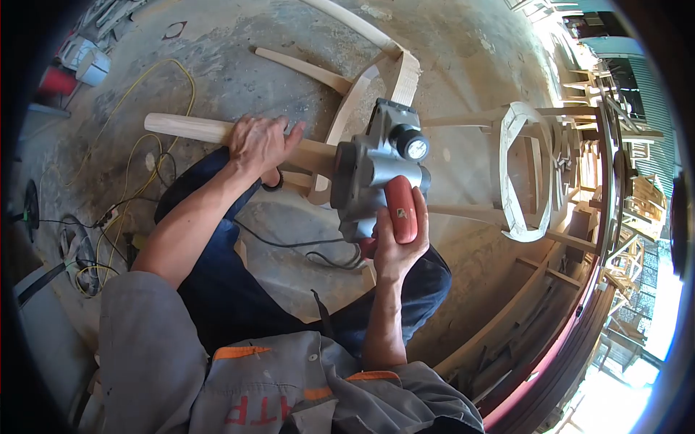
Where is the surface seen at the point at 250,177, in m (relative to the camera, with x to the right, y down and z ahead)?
(-0.147, -0.076, 0.309)

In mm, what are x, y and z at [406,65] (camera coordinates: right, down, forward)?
(119, -327, 349)

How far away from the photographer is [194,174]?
30.3 cm

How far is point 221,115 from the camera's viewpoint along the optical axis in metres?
0.666

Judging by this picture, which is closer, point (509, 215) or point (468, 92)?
point (509, 215)

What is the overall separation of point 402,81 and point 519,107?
20.76 inches

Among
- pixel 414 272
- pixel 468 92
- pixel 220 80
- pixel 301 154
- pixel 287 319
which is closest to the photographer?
pixel 301 154

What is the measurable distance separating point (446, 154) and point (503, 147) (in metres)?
0.489

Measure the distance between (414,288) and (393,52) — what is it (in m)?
0.549

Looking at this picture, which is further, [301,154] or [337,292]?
[337,292]

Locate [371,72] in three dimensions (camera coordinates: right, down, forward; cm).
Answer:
(8.1, -52.0, 61.1)

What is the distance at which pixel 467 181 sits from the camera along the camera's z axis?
105.3 cm

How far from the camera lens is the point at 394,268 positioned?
314 millimetres

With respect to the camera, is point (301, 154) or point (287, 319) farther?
point (287, 319)

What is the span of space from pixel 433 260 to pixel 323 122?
24.73 inches

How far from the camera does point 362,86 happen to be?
26.66 inches

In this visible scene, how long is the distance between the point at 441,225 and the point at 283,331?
90.0 centimetres

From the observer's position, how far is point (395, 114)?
0.302m

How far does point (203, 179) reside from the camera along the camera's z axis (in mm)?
283

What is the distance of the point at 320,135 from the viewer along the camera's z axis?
799 mm

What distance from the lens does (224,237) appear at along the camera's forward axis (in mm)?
333

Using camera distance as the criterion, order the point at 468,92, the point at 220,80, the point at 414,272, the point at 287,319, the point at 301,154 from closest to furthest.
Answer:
the point at 301,154 < the point at 287,319 < the point at 414,272 < the point at 220,80 < the point at 468,92

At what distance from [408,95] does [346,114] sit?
1.450 ft
